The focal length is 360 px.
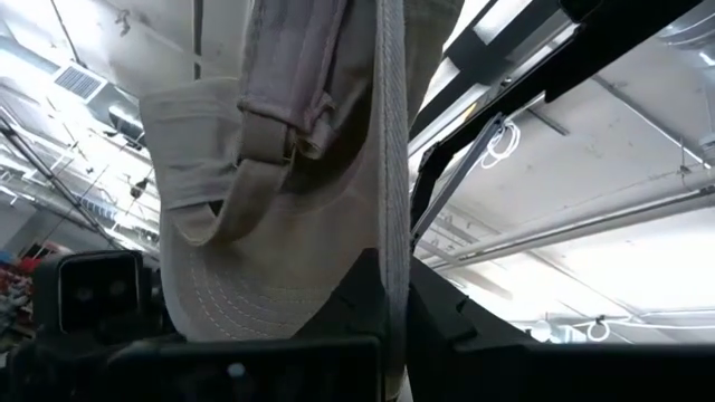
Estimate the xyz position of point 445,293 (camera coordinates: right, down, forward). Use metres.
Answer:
(0.018, 0.019, 0.078)

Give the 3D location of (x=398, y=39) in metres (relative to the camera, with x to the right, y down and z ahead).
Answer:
(0.010, -0.042, 0.092)

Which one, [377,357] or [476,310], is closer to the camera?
[377,357]

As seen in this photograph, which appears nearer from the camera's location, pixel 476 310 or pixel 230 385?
pixel 230 385

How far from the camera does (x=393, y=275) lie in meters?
0.083

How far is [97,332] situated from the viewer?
0.729 feet

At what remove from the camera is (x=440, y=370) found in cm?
6.4

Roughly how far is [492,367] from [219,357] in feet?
0.108

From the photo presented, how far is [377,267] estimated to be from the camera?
91 millimetres

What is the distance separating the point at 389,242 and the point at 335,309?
0.073ft

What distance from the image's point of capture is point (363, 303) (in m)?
0.072

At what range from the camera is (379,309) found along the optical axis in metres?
0.070

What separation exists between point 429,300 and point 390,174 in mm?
31

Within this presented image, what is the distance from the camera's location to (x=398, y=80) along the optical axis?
9.1cm

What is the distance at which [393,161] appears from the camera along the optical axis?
88 millimetres
